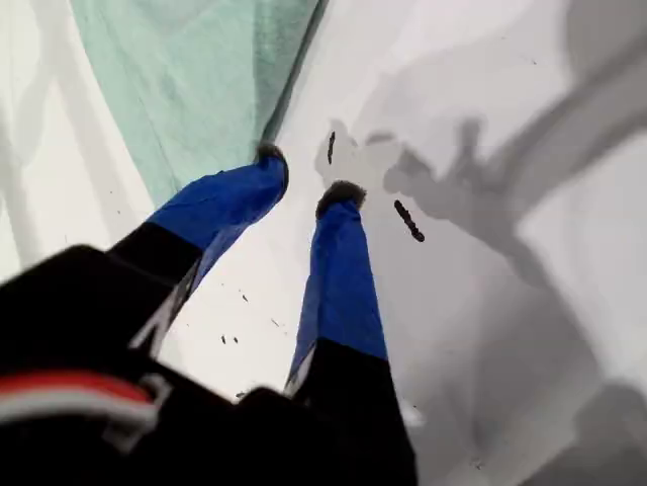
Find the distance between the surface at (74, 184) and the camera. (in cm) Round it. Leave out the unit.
33
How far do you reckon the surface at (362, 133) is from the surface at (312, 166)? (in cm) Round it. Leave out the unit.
3
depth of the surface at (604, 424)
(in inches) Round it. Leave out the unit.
6
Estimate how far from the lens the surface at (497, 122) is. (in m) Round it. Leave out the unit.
0.15
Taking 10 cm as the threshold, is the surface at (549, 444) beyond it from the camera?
Yes
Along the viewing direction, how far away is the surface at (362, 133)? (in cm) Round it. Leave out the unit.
19
